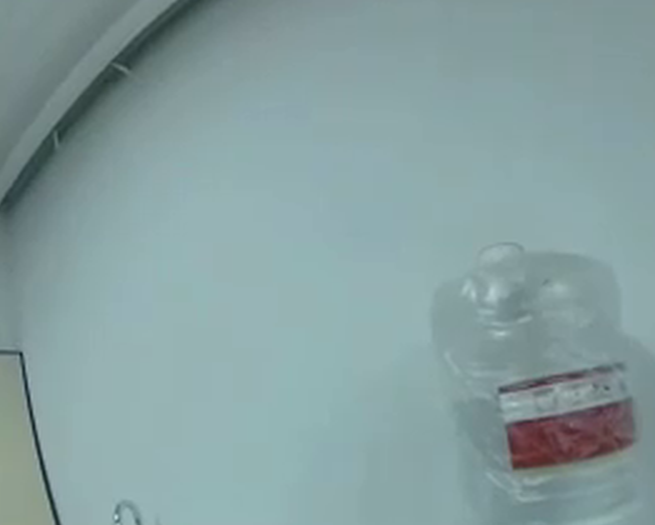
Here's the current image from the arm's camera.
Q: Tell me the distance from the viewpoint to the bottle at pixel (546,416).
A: 35.5 centimetres
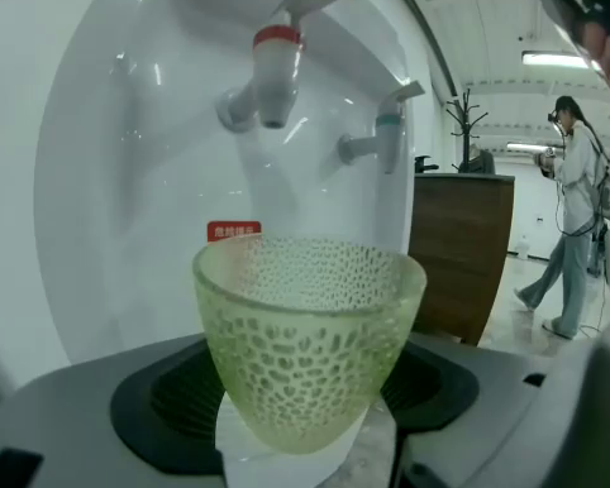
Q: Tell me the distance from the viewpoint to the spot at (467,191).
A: 49.9 centimetres
